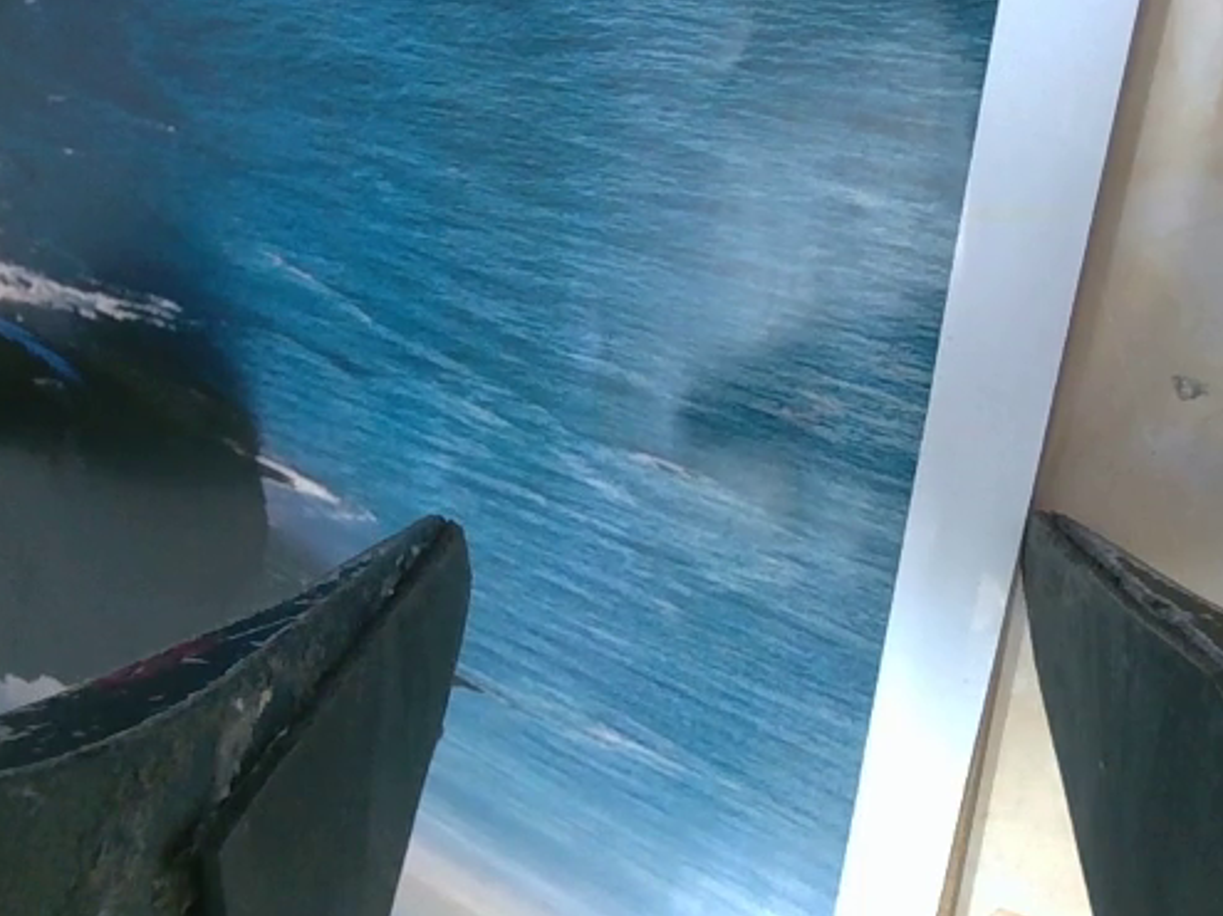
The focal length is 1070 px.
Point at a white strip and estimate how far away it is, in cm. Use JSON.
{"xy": [966, 585], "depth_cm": 15.4}
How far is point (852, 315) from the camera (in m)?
0.15
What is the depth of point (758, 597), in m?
0.17
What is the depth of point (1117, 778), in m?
0.11
